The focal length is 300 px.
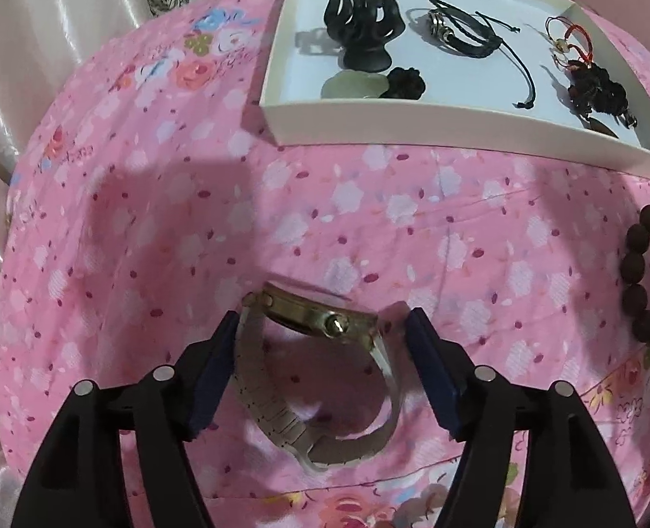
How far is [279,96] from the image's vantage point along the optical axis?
0.139 metres

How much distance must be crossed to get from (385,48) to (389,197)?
0.118 meters

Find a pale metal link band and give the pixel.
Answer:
[323, 367]

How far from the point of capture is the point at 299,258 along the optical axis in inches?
5.15

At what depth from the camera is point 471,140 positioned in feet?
0.428

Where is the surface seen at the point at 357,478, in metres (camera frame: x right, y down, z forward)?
(0.014, 0.094, 0.103)

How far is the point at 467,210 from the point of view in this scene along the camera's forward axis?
130 millimetres

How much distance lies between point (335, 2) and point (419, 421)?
0.730ft

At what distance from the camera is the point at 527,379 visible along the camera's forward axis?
0.106 metres

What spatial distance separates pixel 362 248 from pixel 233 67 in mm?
153

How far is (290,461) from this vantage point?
108mm

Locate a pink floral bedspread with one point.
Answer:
(370,223)

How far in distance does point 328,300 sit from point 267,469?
0.083 meters

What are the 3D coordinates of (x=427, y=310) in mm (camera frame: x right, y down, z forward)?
(44, 20, 120)

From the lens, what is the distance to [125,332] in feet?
0.399

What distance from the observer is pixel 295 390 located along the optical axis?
11.6 cm

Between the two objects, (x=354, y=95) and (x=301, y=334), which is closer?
(x=301, y=334)

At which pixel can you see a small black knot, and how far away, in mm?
(406, 84), 127 mm

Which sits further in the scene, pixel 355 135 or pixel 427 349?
pixel 355 135
